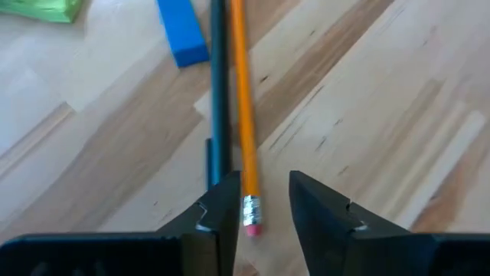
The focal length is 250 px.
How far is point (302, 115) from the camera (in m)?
0.145
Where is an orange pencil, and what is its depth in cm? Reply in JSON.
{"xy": [253, 213], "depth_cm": 13.0}
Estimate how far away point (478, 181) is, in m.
0.141
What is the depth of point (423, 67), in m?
0.153
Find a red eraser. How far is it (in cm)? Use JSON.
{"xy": [254, 229], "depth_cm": 12.9}
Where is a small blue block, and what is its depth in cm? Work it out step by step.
Pixel: (184, 34)
Endpoints: (167, 35), (198, 25)
Apparent span = sqrt((198 - 167)^2 + (35 - 25)^2) = 33 px
Physical span ≈ 1.9 cm
Depth = focal length * physical span / apparent span = 250 * 1.9 / 33 = 14.4 cm
